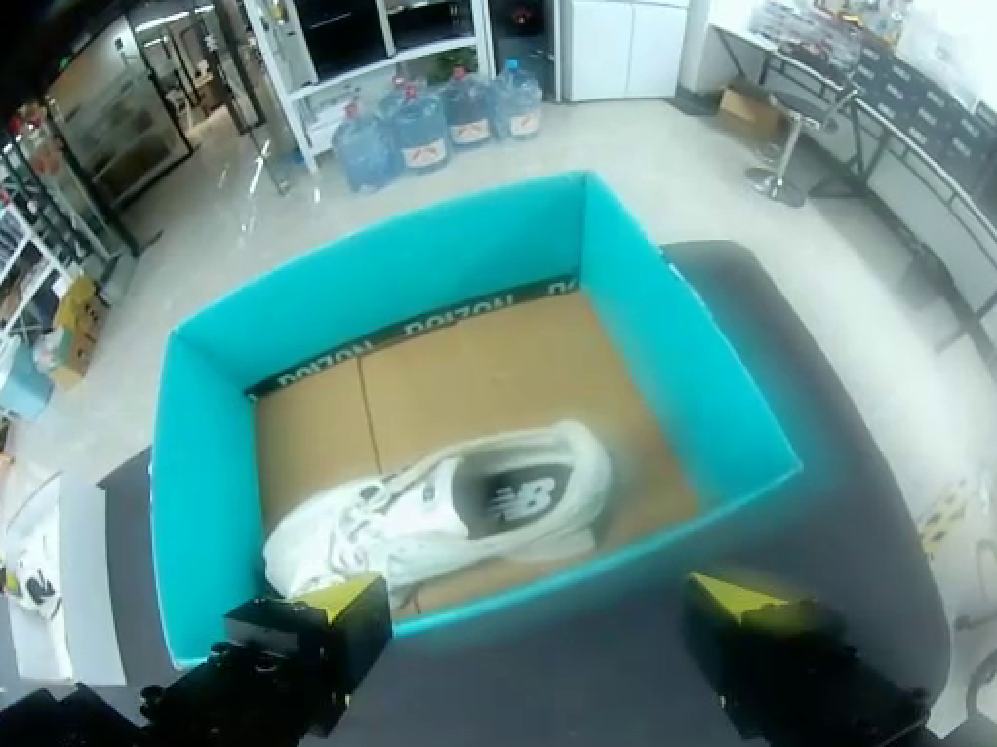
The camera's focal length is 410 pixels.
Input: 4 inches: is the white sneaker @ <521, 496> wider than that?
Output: no
